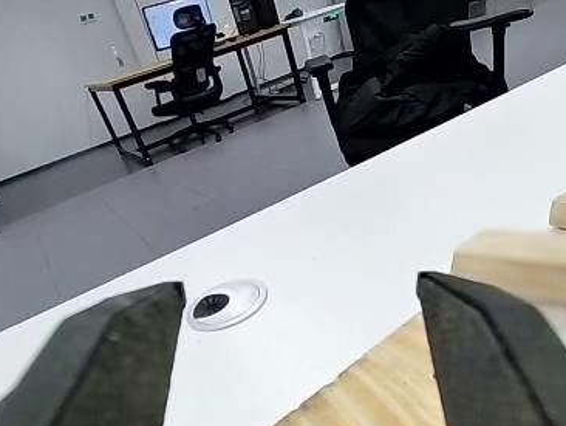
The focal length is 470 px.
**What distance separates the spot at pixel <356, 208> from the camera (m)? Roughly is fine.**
Roughly 0.43m.

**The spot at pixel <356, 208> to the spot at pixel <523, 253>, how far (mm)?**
It comes to 185mm.

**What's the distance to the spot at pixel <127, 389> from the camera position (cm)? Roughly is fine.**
The camera is 7cm from the spot at pixel <127, 389>.

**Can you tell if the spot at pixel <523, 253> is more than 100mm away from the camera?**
yes

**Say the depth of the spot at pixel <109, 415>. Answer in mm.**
It's 63mm away.

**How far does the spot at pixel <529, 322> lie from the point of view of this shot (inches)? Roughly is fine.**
3in, roughly.

